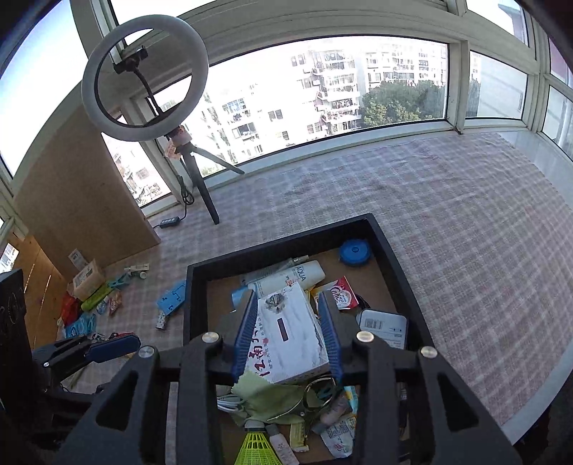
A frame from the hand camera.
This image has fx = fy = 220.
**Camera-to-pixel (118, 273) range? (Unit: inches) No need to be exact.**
approx. 18 inches

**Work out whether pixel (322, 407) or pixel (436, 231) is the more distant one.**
pixel (436, 231)

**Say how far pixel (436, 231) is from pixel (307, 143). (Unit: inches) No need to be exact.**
approx. 15 inches

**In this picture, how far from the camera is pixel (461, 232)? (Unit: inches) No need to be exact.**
approx. 12 inches

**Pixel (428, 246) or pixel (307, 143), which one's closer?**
pixel (428, 246)

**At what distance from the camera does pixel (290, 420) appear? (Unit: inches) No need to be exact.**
approx. 8 inches

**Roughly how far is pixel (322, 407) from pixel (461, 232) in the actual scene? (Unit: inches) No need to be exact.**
approx. 14 inches

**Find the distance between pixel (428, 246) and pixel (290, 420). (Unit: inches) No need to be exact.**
approx. 13 inches

